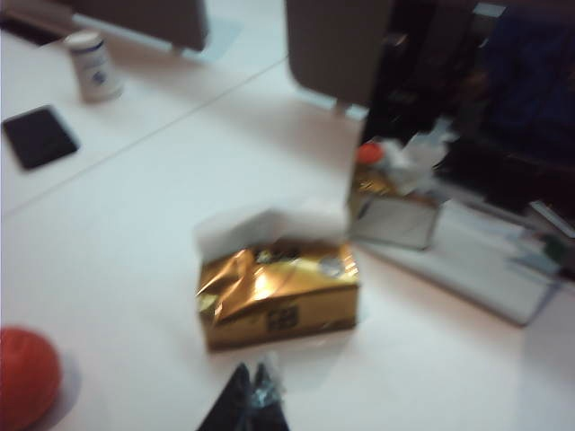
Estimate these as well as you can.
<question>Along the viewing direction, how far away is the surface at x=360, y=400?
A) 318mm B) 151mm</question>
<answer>A</answer>
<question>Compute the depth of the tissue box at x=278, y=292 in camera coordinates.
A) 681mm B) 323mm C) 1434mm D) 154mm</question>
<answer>B</answer>
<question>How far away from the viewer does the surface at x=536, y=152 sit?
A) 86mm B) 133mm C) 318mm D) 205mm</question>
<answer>C</answer>
